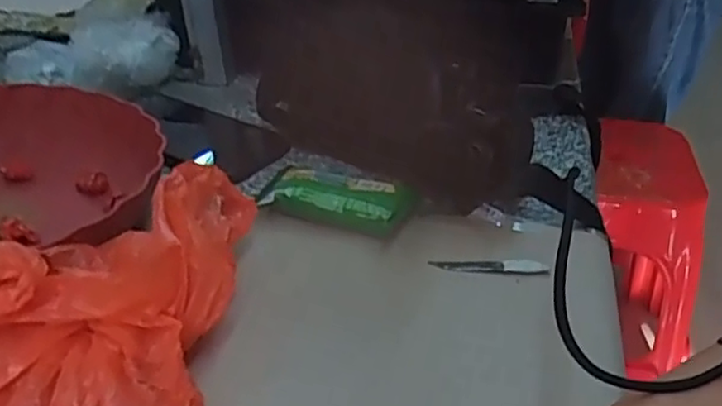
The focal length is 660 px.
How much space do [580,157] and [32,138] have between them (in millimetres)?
451

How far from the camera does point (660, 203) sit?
0.995m

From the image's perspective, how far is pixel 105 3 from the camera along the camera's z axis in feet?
2.336

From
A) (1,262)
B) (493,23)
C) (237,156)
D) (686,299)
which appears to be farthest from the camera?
(686,299)

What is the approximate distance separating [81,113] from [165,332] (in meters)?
0.287

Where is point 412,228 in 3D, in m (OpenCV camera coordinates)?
(0.039, 0.019, 0.475)

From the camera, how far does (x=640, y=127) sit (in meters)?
1.179

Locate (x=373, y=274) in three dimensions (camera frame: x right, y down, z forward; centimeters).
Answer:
(1.0, 4.8, 44.3)

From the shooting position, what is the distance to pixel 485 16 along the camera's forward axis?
73.3 cm

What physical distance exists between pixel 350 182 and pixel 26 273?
0.218 metres

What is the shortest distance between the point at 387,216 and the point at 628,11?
0.770 m

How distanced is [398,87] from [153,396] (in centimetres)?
31.6

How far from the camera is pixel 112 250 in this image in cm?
43.1

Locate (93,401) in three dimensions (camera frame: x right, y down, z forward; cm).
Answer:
(-12.0, 9.3, 32.7)

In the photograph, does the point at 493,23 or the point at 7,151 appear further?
the point at 493,23

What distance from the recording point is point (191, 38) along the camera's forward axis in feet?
2.345

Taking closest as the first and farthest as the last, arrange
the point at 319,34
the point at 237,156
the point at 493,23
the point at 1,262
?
the point at 1,262
the point at 319,34
the point at 237,156
the point at 493,23

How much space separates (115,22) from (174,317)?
1.413 feet

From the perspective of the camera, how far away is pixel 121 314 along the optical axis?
358mm

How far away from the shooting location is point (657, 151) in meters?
1.081

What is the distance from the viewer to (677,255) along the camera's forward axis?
1.055 metres

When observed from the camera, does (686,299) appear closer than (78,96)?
No

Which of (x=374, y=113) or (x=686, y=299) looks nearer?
(x=374, y=113)
